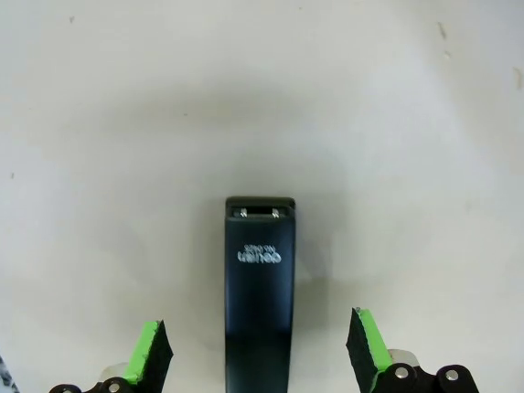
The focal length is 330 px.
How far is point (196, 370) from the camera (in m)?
0.197
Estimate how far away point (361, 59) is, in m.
0.138
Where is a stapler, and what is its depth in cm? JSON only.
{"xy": [259, 302], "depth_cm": 13.3}
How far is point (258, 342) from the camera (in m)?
0.135
